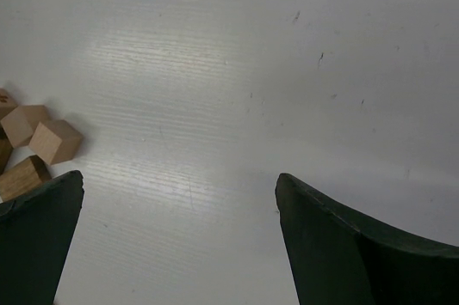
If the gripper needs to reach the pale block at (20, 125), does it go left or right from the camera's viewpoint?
Left.
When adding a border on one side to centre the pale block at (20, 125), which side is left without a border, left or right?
Right.
